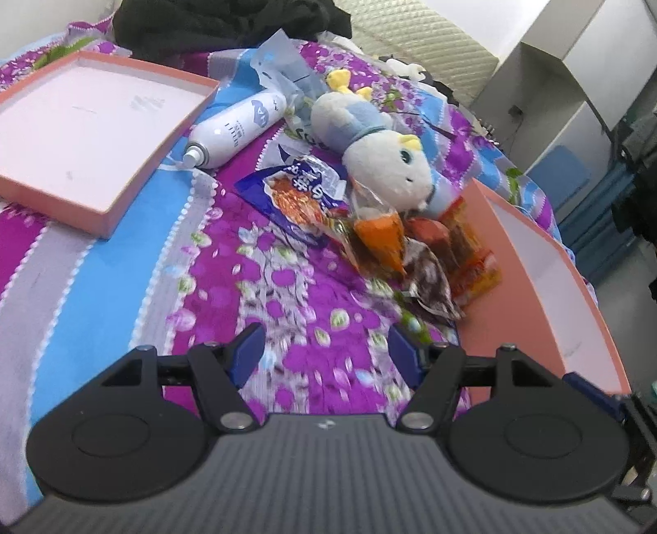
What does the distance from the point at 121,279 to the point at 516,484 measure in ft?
0.833

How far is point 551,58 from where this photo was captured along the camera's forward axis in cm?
118.1

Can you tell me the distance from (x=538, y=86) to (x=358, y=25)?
1388mm

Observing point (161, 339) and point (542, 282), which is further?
point (542, 282)

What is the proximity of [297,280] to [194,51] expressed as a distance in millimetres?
499

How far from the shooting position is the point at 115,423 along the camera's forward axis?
0.049 m

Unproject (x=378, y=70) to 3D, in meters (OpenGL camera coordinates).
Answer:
(0.126, 0.461, -0.649)

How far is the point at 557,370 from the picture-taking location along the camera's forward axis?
20.0 cm

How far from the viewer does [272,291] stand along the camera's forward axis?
0.883 feet

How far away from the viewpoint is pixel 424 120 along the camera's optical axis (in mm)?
669

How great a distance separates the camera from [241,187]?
30.6 cm

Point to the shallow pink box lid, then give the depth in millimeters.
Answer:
(86, 127), 269 millimeters

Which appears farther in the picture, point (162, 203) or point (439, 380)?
point (162, 203)

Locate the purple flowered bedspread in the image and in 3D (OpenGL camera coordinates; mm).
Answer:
(288,288), at (-36, -28, -280)

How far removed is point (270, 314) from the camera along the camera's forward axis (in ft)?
0.828

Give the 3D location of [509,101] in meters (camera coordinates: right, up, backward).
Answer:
(1.328, 1.145, -1.738)

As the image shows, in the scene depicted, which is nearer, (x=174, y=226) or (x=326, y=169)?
(x=174, y=226)

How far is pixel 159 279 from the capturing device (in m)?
0.217

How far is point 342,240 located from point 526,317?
21.0 centimetres
